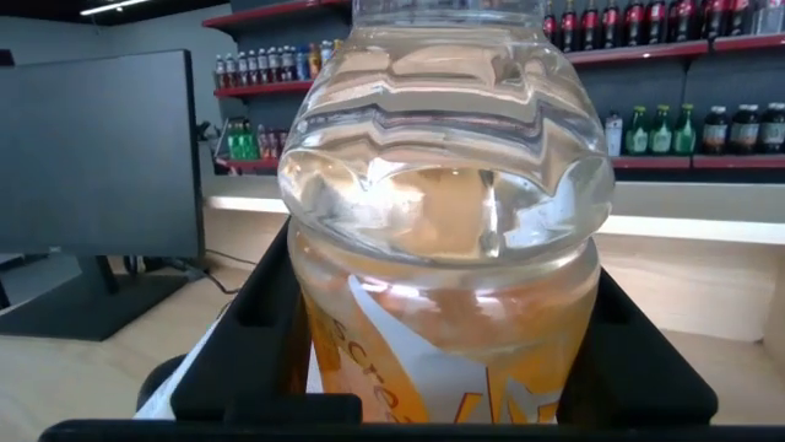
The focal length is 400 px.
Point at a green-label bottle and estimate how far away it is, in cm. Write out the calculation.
Pixel: (685, 136)
Edges: (683, 153), (688, 103)
Apparent span = √((688 - 683)² + (153 - 103)²) = 50 px
Actual span ≈ 19.3 cm
Depth = focal length · actual span / apparent span = 400 · 19.3 / 50 = 154.4 cm
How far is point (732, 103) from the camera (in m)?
1.582
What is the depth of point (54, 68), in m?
0.590
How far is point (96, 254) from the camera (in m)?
0.624
